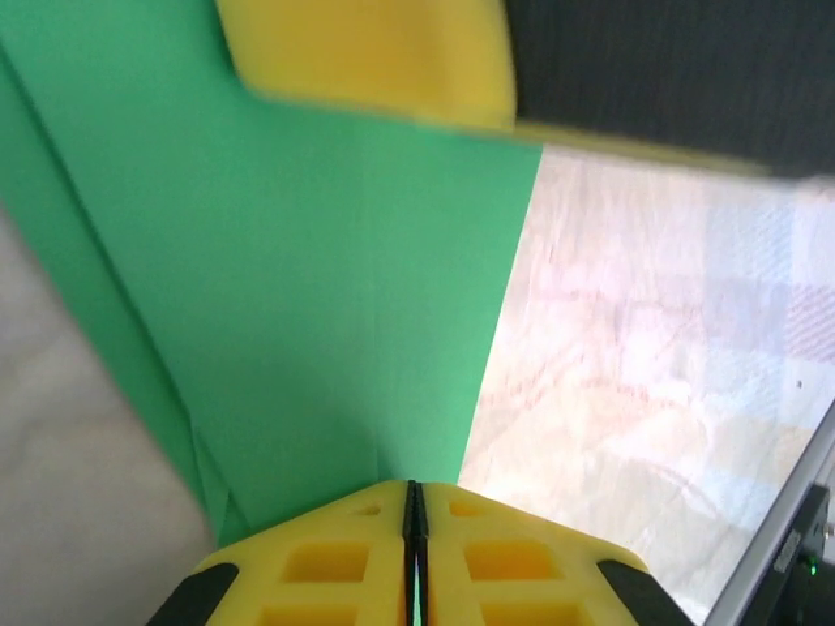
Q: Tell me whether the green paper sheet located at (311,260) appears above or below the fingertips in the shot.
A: The green paper sheet located at (311,260) appears above the fingertips in the shot.
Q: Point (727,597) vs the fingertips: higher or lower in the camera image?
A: Point (727,597) is lower in the camera image.
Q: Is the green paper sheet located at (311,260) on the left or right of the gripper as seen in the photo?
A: I'm going with left.
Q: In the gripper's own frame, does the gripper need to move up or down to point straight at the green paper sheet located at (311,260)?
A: The gripper should go up.
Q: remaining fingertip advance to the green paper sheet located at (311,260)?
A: 0.005 metres along the approach axis.
